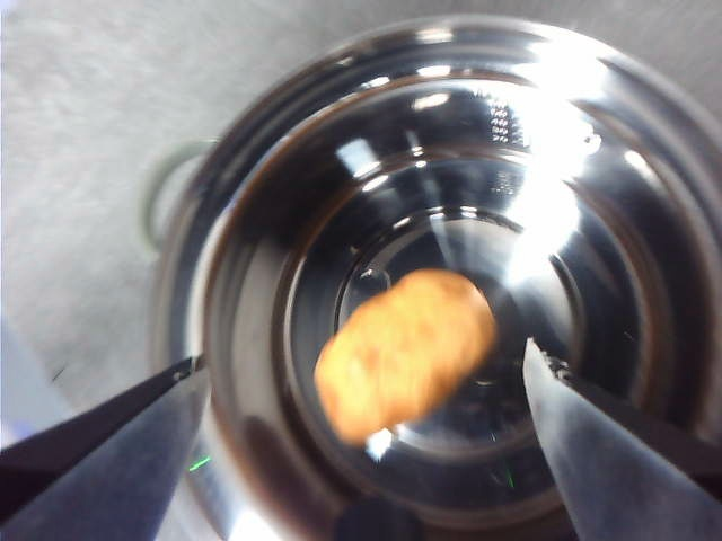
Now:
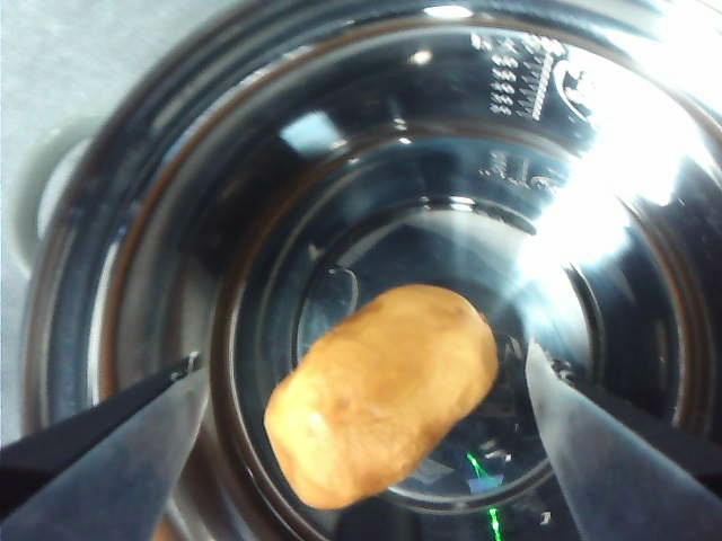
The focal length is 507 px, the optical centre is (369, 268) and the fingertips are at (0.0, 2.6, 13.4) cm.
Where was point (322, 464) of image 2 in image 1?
[358, 398]
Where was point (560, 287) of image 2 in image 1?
[546, 275]
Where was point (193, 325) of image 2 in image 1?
[259, 301]
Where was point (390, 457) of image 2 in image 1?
[409, 393]
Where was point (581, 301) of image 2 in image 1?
[563, 284]
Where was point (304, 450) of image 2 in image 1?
[345, 388]
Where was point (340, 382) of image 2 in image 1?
[373, 337]
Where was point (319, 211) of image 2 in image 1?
[359, 216]
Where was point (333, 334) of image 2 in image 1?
[364, 304]
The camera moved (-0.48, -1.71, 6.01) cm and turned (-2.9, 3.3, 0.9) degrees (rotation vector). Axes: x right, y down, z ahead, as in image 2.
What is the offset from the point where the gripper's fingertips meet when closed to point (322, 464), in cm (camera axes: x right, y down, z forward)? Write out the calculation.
Same point in image 1: (358, 398)
Lens distortion: small
Corrected for the turn = (358, 398) rotated by (2.9, -3.3, -0.9) degrees = (331, 372)
Shift in y = 372 - 464 = -92 px
Pixels from centre = 372 - 268 = 104 px
Depth = (focal length × move down - pixels from centre × move ahead) / shift = (507 × (-1.71) - 104 × 6.01) / (-92) = (-866.97 - 625.04) / (-92) = -1492.01 / (-92) = 16.2 cm
Right of the camera = (x - centre x) × depth / focal length = (322 - 369) × 16.2 / 507 = -1.5 cm
Down from the camera = (y - centre y) × depth / focal length = (464 - 268) × 16.2 / 507 = 6.3 cm
Offset = (right, down, depth) - fingertips = (-1.5, 6.3, 16.2) - (0.0, 2.6, 13.4) = (-1.5, 3.7, 2.8) cm
Between the fingers? no
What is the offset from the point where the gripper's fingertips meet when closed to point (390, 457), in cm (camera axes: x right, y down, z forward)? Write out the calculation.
Same point in image 1: (409, 393)
Lens distortion: small
Corrected for the turn = (409, 393) rotated by (2.9, -3.3, -0.9) degrees = (381, 365)
Shift in y = 365 - 457 = -92 px
Pixels from centre = 365 - 268 = 97 px
Depth = (focal length × move down - pixels from centre × move ahead) / shift = (507 × (-1.71) - 97 × 6.01) / (-92) = (-866.97 - 582.97) / (-92) = -1449.94 / (-92) = 15.8 cm
Right of the camera = (x - centre x) × depth / focal length = (390 - 369) × 15.8 / 507 = 0.7 cm
Down from the camera = (y - centre y) × depth / focal length = (457 - 268) × 15.8 / 507 = 5.9 cm
Offset = (right, down, depth) - fingertips = (0.7, 5.9, 15.8) - (0.0, 2.6, 13.4) = (0.7, 3.3, 2.4) cm
Between the fingers? no
